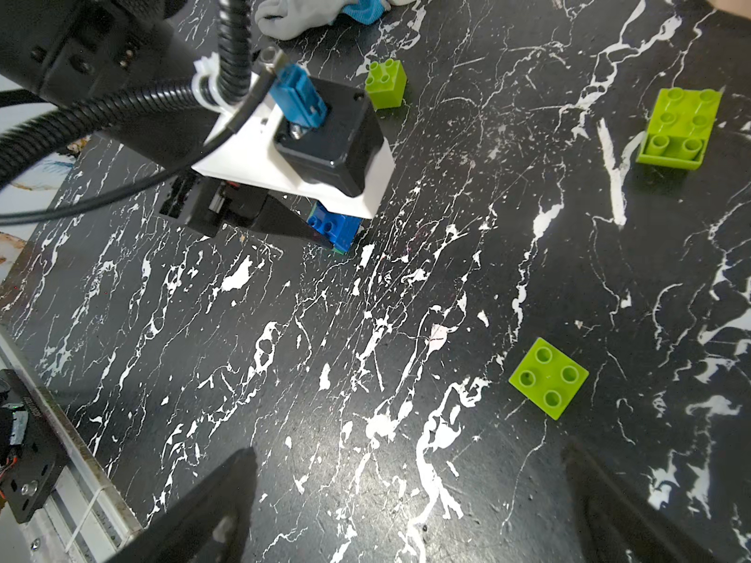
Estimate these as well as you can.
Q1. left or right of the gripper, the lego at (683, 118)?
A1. Hmm, right.

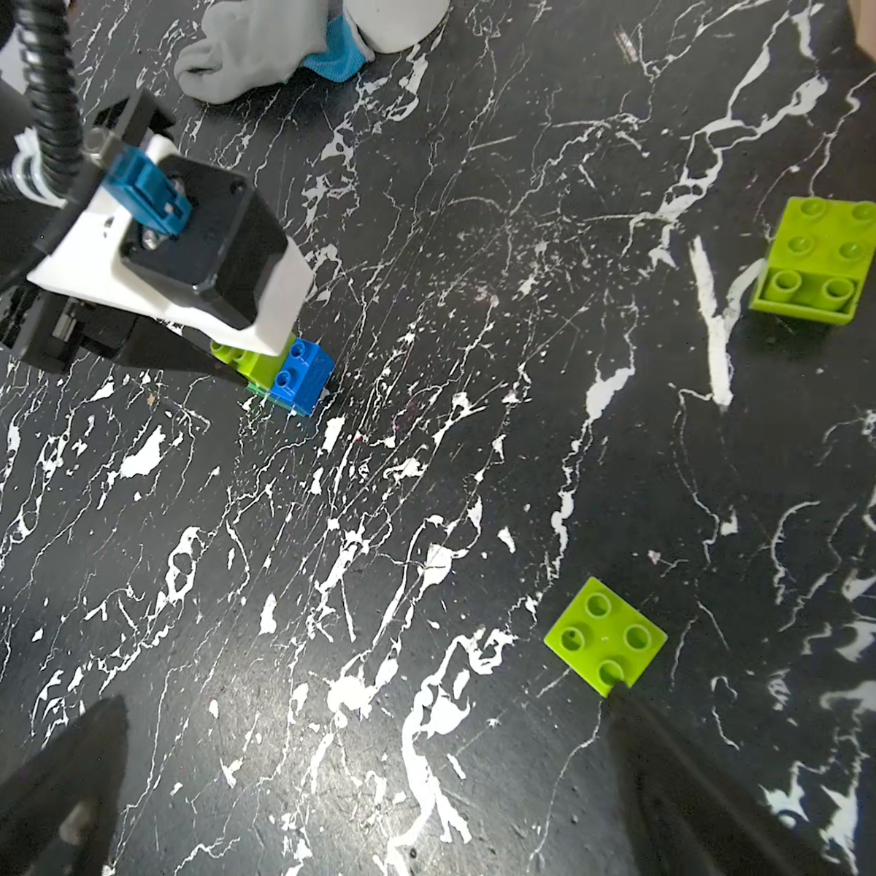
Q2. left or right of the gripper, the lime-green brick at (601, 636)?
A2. Hmm, right.

